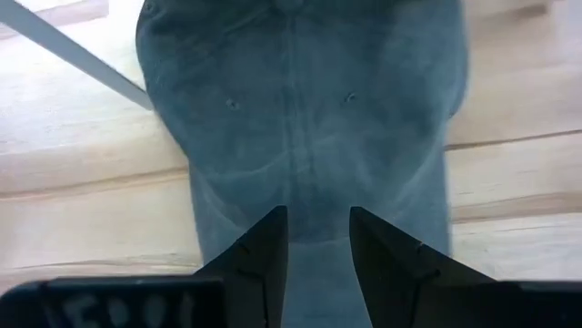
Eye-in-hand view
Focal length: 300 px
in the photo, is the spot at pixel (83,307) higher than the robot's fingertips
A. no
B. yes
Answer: A
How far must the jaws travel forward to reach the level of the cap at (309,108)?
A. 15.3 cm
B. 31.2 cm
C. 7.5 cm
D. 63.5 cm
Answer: C
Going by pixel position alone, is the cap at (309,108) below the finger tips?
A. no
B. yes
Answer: A
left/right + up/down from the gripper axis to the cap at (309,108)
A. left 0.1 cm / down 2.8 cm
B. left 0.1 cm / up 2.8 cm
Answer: B
